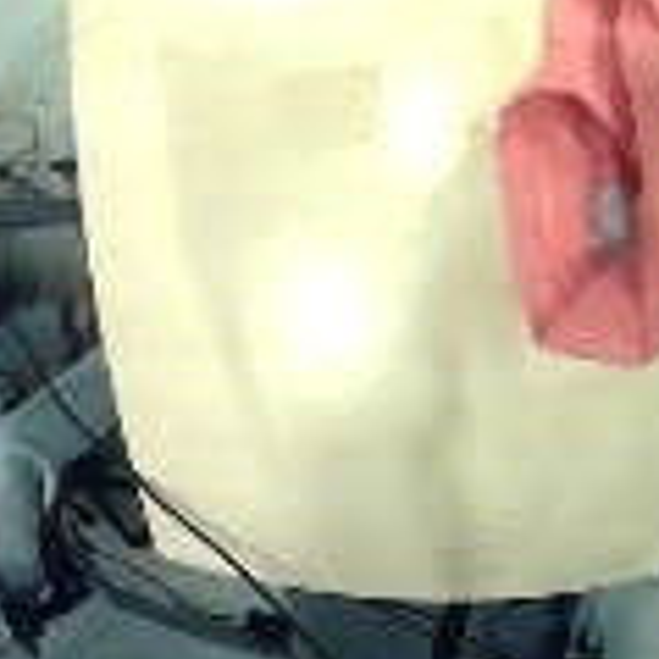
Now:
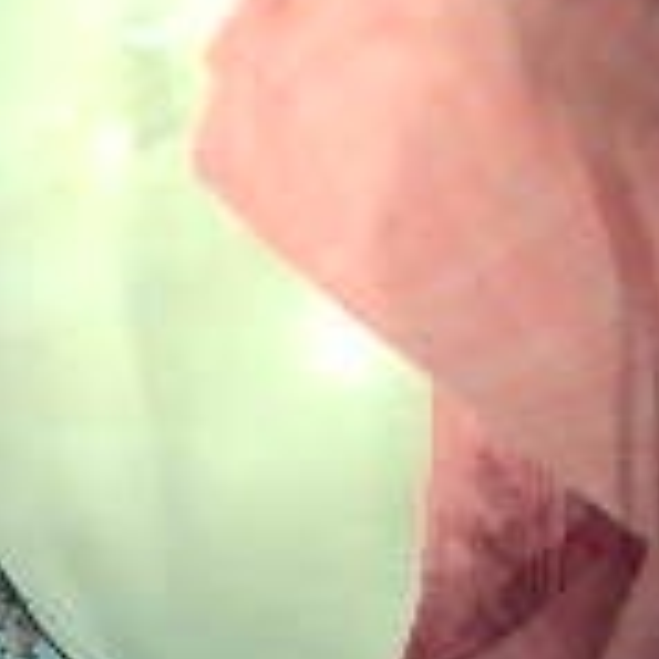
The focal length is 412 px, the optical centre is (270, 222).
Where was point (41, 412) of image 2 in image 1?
[356, 132]
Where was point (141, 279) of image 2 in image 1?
[517, 10]
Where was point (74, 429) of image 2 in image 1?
[405, 137]
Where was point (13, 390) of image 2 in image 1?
[313, 120]
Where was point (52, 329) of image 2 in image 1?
[405, 50]
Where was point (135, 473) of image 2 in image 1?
[476, 164]
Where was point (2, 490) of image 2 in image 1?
[211, 263]
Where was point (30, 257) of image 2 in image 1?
out of view
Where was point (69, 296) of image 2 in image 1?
[436, 22]
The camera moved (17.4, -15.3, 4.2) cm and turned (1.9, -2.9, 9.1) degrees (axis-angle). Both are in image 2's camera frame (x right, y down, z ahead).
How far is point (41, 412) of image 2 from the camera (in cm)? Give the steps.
Same point in image 1: (356, 132)
Lens distortion: too large to triangulate
Depth ≈ 19.0 cm
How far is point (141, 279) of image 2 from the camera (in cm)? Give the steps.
Same point in image 1: (517, 10)
Lens distortion: too large to triangulate
Depth ≈ 14.8 cm
